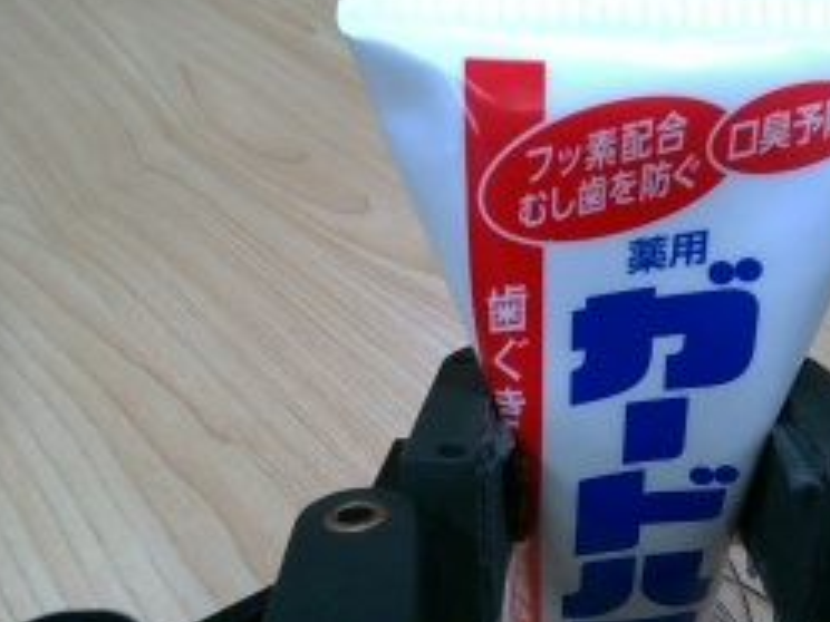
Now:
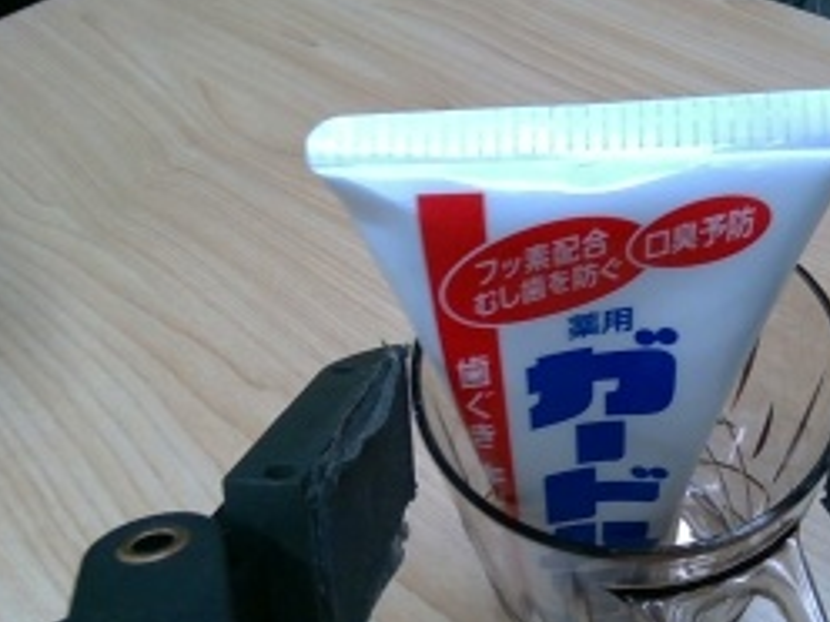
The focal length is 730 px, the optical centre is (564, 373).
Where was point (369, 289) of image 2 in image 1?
[354, 327]
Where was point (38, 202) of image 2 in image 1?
out of view
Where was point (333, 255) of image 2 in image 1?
[316, 284]
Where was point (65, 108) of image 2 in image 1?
[30, 88]
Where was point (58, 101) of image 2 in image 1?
[24, 80]
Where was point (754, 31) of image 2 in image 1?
hidden
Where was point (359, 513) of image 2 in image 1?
on the gripper
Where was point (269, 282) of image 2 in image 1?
[242, 312]
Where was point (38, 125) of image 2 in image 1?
out of view
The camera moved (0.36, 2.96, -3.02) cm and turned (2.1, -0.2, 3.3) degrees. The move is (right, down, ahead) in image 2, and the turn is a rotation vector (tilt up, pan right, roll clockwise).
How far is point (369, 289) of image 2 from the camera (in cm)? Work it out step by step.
Match in image 1: (354, 327)
Lens distortion: small
With the camera's turn undone = (354, 327) rotated by (-2.1, 0.2, -3.3) degrees = (356, 366)
Disparity in y = 366 - 289 = 77 px
Pixels from centre = 366 - 373 = -7 px
Depth = (focal length * move down - pixels from centre * move ahead) / disparity = (730 * 2.96 - (-7) * (-3.02)) / 77 = (2160.8 - 21.14) / 77 = 2139.66 / 77 = 27.8 cm
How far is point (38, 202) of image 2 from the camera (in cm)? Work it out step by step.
Match in image 1: out of view, so can't triangulate
Depth: about 31.9 cm
